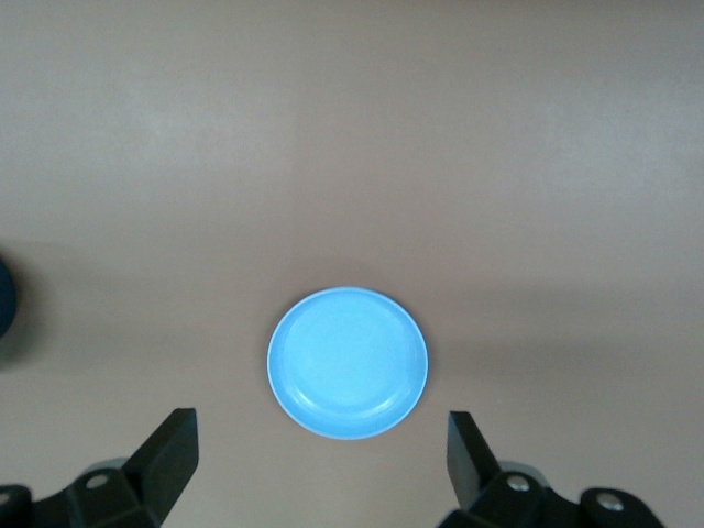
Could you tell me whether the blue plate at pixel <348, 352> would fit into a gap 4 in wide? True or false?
False
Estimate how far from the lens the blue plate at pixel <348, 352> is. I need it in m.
Maybe 0.534 m.
